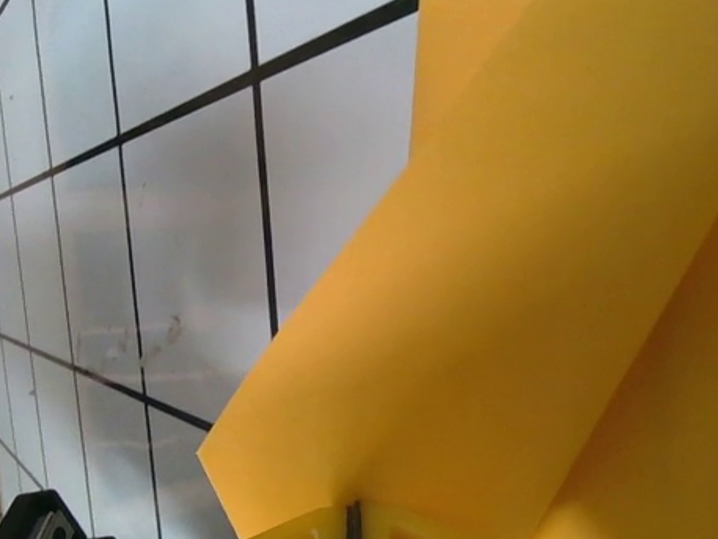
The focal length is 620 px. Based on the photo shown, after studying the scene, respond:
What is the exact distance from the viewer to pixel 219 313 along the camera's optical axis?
0.18 meters

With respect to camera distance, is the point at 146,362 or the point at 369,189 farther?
the point at 146,362

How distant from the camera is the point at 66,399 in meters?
0.34

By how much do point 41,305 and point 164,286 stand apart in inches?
7.26

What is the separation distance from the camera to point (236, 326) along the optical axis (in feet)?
0.58

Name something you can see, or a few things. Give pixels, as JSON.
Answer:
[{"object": "paper", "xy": [594, 274]}]

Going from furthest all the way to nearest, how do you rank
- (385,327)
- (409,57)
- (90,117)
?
1. (90,117)
2. (409,57)
3. (385,327)

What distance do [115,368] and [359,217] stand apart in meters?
0.18

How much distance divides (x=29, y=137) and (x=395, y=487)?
0.33 m

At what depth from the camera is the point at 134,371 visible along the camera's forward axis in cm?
24.6

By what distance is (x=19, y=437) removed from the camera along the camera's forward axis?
0.45 m

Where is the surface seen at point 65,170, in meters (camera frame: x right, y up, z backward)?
(-0.140, 0.047, -0.293)

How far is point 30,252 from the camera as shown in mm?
363

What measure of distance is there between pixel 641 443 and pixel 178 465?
0.18 m

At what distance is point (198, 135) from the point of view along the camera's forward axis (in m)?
0.18

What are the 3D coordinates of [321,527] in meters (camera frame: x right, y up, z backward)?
(-0.005, -0.034, -0.079)

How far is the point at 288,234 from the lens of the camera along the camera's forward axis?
0.15m

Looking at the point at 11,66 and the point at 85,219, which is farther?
the point at 11,66
